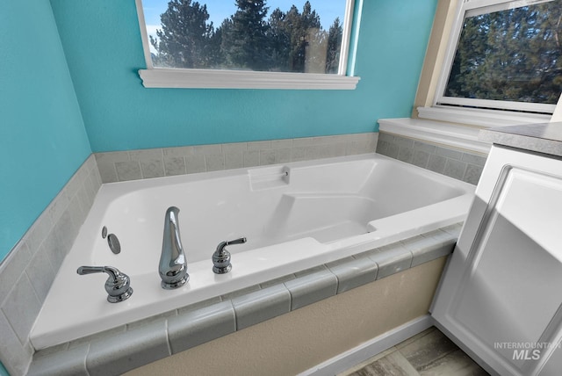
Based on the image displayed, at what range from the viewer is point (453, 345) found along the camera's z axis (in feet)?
3.82

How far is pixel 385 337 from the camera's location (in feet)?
3.60

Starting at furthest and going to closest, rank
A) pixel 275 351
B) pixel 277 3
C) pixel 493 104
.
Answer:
pixel 493 104
pixel 277 3
pixel 275 351

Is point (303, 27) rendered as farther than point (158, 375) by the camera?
Yes

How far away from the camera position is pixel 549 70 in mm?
1390

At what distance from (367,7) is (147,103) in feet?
4.48

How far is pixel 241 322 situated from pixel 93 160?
107 centimetres

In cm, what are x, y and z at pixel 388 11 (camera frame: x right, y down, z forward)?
(67, -110, 158)

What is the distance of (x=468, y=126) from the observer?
1649 millimetres

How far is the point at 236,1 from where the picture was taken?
4.18ft

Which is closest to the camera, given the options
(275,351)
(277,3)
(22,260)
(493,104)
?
(22,260)

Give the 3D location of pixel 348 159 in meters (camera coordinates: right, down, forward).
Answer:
(0.48, -0.20, 1.80)

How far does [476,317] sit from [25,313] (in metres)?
1.37

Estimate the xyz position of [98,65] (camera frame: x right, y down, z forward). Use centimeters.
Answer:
(-79, -53, 109)

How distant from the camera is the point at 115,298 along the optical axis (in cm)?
62

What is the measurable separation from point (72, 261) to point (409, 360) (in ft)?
4.38

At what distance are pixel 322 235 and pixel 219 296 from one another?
3.53 ft

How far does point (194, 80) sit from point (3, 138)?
0.79 metres

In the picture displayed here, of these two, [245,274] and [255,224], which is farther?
[255,224]

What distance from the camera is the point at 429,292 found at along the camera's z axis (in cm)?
111

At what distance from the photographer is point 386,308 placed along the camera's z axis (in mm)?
1002

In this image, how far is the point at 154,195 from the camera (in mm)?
1262
